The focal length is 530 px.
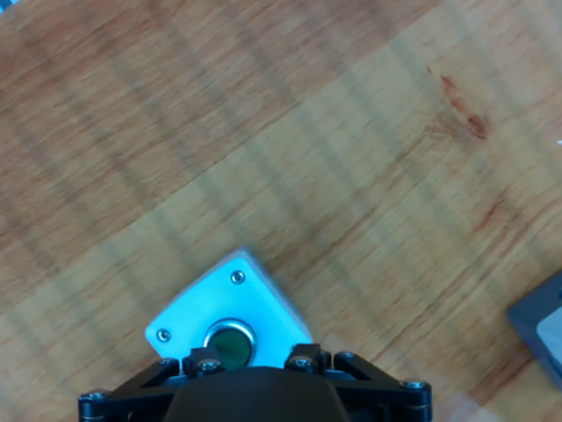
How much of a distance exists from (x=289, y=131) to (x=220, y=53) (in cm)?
7.1

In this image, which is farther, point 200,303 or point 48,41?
point 48,41

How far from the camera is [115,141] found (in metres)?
0.36

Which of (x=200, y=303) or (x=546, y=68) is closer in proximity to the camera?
(x=200, y=303)

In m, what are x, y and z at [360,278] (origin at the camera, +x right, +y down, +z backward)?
(0.055, 0.047, -0.371)

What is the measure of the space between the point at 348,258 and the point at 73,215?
7.59 inches

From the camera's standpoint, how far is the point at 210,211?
0.36m

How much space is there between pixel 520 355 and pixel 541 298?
4.8cm

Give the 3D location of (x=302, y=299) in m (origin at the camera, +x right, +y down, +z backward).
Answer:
(0.015, 0.062, -0.370)

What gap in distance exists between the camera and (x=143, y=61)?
0.36m

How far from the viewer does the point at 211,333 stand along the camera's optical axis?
0.934 feet

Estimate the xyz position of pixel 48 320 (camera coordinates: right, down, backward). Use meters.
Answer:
(-0.161, 0.076, -0.361)

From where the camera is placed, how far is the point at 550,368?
35.9cm

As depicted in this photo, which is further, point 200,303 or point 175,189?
point 175,189

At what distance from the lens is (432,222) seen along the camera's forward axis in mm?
372

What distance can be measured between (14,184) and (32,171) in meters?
0.01

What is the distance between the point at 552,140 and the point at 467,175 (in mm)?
62

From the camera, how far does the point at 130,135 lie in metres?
0.36

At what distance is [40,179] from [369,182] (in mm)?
226

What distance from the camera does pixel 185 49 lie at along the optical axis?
359 mm

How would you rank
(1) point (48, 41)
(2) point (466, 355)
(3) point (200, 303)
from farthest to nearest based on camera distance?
(2) point (466, 355), (1) point (48, 41), (3) point (200, 303)

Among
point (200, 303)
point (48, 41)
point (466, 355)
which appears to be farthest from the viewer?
point (466, 355)

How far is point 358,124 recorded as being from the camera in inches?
14.43
